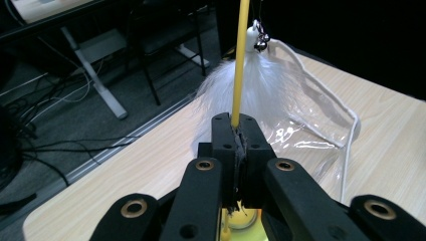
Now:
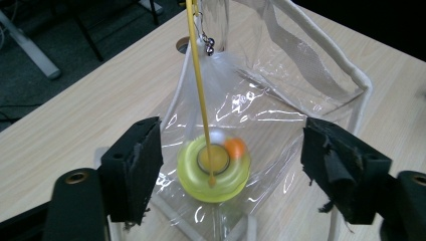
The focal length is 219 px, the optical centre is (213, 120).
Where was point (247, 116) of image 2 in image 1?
[288, 145]
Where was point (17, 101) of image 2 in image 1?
[93, 136]
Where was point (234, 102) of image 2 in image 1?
[278, 134]
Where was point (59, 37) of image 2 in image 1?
[127, 86]
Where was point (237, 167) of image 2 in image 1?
hidden
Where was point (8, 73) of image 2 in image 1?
[89, 114]
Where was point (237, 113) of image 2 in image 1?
[281, 142]
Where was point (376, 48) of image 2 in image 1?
[391, 96]
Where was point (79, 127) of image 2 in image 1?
[171, 148]
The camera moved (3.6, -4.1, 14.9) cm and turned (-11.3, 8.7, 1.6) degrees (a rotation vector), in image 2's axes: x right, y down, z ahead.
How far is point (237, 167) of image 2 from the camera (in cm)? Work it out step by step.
In image 1: hidden, so can't triangulate
Depth ~ 24.7 cm
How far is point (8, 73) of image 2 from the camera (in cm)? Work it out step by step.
In image 1: (89, 114)
Lens distortion: small
Corrected for the turn = (89, 114) rotated by (11.3, -8.7, -1.6) degrees = (36, 71)
Disparity in x = 36 - 8 = 28 px
Pixels from centre = 36 - 213 = -177 px
Depth = (focal length * move right - pixels from centre * move ahead) / disparity = (219 * 3.6 - (-177) * 14.9) / 28 = (788.4 - (-2637.3)) / 28 = 3425.7 / 28 = 122.3 cm
